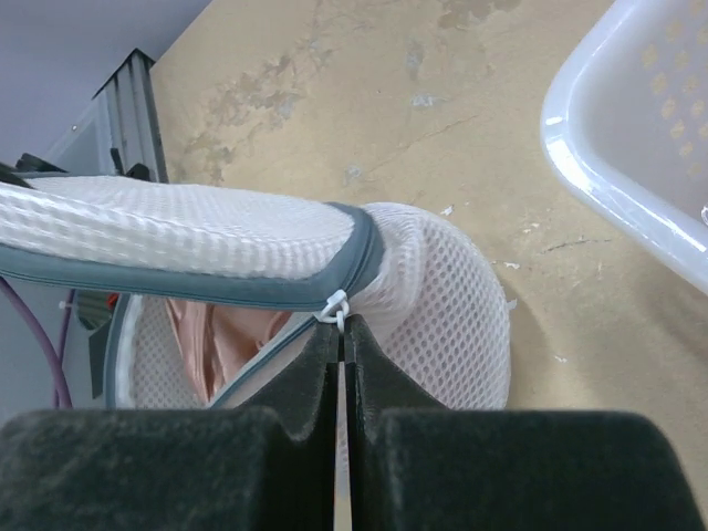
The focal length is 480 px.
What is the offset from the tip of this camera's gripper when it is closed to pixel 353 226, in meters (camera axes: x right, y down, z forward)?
(0.003, -0.030, 0.001)

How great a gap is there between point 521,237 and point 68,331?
46.3cm

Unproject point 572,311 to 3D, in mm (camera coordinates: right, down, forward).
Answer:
(108, 23, 237)

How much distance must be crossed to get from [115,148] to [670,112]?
53.2 centimetres

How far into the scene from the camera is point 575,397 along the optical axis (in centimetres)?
22.5

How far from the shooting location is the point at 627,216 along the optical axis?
0.452 ft

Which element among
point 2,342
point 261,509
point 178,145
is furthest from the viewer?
point 2,342

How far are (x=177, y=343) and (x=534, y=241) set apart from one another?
189 millimetres

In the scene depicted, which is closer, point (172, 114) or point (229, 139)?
point (229, 139)

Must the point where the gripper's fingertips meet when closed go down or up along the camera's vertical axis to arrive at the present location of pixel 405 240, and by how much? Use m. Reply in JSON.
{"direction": "up", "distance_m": 0.026}

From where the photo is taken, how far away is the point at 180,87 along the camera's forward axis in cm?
52.4

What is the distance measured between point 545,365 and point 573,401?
0.020 m

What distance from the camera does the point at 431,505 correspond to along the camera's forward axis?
1.18 inches

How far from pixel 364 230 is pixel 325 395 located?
2.88 inches

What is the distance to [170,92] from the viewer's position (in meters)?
0.533

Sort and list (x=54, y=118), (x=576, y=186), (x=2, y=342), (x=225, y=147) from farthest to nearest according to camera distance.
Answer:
(x=54, y=118), (x=2, y=342), (x=225, y=147), (x=576, y=186)

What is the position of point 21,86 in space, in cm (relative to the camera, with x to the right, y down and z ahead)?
(-41.7, -22.4, 58.8)

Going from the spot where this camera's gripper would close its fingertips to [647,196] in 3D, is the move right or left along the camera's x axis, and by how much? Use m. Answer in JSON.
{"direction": "right", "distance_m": 0.088}

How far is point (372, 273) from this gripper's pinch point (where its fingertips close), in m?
0.020

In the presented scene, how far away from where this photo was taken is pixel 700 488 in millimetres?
191

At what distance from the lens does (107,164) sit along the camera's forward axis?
551mm

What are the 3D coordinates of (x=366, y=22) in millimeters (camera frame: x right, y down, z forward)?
(10, -194, 382)

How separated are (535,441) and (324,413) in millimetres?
47

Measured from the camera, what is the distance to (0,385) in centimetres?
54.3

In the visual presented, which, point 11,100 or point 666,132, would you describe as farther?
point 11,100

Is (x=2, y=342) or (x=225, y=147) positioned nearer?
(x=225, y=147)

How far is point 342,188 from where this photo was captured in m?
0.346
